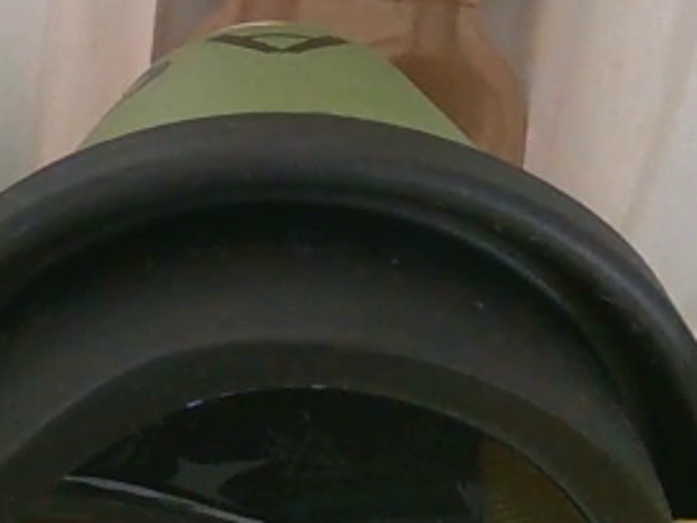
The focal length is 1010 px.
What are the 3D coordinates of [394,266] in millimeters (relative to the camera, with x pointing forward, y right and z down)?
(81, 4, 0)

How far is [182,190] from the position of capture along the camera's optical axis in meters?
0.08

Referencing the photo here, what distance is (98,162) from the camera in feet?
0.27

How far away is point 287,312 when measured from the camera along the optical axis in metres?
0.07

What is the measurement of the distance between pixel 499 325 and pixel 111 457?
32 mm

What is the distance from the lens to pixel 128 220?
8.2 cm

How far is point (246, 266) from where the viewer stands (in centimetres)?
7.8

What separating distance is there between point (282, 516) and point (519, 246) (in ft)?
0.10

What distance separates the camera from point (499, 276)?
0.09 metres

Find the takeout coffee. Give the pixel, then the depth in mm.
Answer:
[287, 468], 79 mm

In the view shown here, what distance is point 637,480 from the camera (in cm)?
7.7

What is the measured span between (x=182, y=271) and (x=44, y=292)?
1.4 cm

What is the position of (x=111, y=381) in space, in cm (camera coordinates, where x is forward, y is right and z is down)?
(7.0, -1.7, 0.8)

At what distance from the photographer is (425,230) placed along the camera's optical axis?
8.6cm

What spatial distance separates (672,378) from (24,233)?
0.06 m
